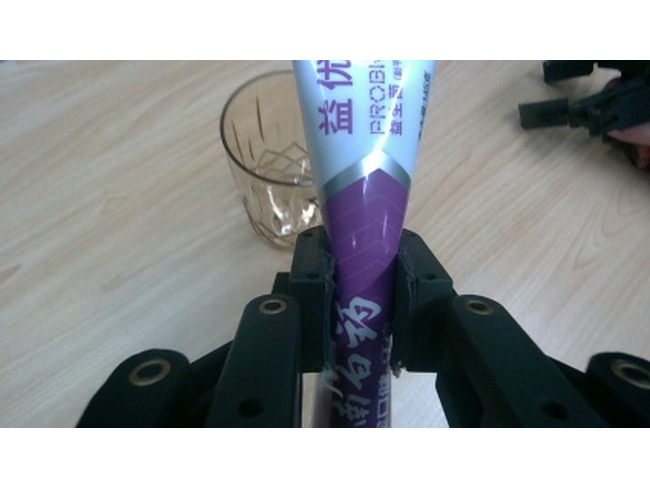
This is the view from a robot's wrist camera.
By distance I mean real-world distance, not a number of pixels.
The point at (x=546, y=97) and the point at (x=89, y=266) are eighteen inches apart.
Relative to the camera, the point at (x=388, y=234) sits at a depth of three inches.
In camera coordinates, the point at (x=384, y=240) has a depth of three inches.
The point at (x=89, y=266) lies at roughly nine inches from the camera.
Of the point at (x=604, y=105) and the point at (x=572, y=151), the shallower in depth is the point at (x=604, y=105).
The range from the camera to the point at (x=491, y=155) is twelve inches.
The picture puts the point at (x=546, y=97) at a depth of fourteen inches.
